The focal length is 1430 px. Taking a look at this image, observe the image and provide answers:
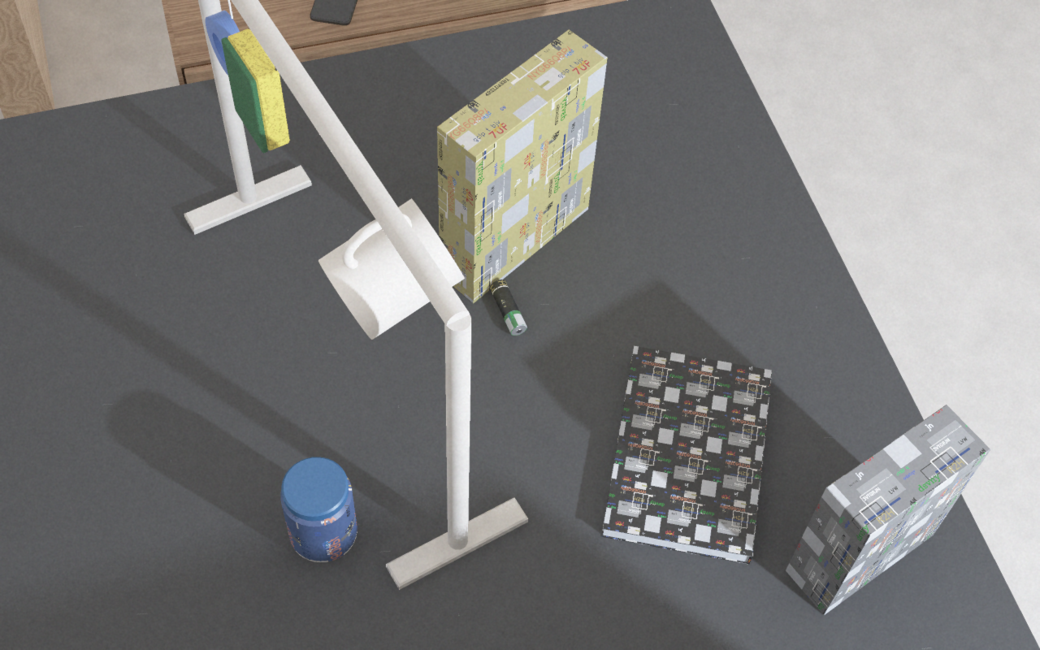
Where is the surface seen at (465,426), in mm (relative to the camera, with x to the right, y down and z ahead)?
(-50, 94, 1315)

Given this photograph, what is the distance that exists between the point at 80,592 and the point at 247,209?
1.711ft

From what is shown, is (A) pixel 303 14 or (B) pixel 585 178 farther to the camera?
(A) pixel 303 14

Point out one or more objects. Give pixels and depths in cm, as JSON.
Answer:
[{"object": "sponge", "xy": [256, 90], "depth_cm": 137.2}, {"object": "battery", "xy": [508, 307], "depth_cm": 170.2}]

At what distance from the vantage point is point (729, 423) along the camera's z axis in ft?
5.336

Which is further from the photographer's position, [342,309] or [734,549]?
[342,309]

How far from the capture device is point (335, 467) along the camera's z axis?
4.829 feet

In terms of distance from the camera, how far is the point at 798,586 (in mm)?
1545

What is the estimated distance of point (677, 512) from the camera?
5.131ft

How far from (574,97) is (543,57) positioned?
0.055 meters

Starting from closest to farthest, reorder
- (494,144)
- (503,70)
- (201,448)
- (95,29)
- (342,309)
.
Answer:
(494,144) → (201,448) → (342,309) → (503,70) → (95,29)

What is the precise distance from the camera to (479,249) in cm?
164.5

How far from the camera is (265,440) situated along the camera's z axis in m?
1.617

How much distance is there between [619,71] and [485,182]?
0.469m

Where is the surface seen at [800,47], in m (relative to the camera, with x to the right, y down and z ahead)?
(0.633, -0.626, 3.223)

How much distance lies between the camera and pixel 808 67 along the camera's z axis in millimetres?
3191

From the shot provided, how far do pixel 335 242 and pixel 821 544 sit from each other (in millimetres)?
703

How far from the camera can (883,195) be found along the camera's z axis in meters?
3.001
